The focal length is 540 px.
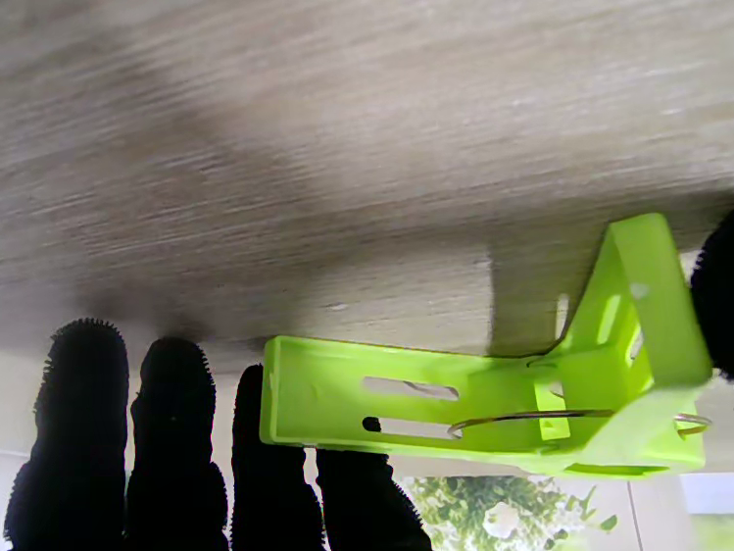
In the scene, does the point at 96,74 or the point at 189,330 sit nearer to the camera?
the point at 96,74

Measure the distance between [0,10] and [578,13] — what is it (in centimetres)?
5.7

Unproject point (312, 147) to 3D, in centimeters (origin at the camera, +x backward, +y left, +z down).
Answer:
(-7.3, 0.8, -1.7)

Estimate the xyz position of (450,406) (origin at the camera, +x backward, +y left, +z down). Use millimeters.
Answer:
(-127, -19, 31)

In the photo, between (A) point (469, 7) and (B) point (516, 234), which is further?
(B) point (516, 234)

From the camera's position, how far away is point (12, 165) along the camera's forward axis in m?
0.074

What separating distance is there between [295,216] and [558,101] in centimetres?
4.2

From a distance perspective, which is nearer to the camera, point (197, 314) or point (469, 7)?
point (469, 7)

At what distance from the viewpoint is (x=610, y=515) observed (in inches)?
19.25

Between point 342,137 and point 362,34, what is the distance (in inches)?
0.65

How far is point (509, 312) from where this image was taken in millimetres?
128

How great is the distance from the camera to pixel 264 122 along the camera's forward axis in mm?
68

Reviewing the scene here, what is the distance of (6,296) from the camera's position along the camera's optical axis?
0.117m

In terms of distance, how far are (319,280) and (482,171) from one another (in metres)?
0.046

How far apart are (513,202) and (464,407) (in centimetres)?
6.1

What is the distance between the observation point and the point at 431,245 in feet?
0.322

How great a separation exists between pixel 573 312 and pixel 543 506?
1.453 ft

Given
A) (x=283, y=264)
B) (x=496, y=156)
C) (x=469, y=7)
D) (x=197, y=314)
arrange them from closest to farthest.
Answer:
(x=469, y=7)
(x=496, y=156)
(x=283, y=264)
(x=197, y=314)

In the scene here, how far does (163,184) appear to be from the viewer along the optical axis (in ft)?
0.260

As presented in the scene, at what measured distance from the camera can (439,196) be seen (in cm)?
8.4

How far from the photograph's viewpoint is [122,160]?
0.074m

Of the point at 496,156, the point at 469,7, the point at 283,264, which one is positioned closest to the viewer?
the point at 469,7

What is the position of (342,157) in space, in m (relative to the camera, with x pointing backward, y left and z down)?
(-0.075, 0.004, -0.016)
